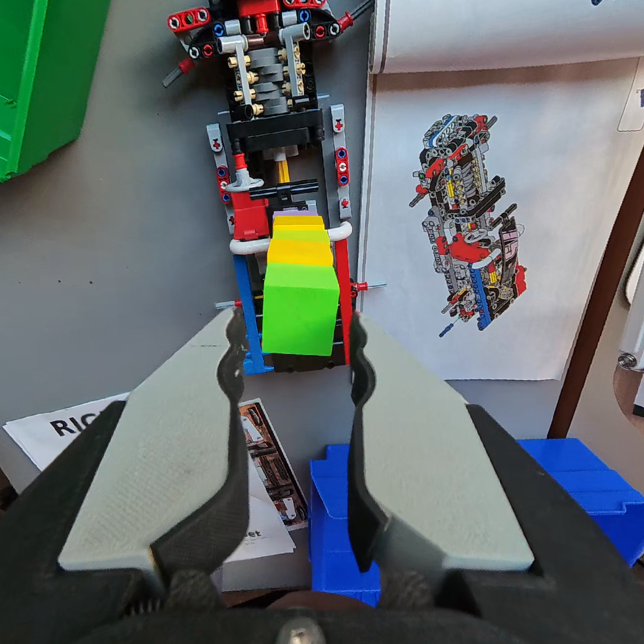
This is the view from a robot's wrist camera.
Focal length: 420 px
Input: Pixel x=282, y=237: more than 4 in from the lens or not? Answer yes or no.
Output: yes
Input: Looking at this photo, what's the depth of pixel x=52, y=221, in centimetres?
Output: Its depth is about 30.7 cm.
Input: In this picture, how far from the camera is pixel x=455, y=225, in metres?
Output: That's 0.328 m.
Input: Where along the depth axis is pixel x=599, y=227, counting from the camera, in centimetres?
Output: Pixel x=599, y=227 sits about 33.7 cm away.
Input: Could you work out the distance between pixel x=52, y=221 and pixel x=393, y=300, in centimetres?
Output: I'd say 27.1 cm.
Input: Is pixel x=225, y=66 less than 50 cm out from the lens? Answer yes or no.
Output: yes
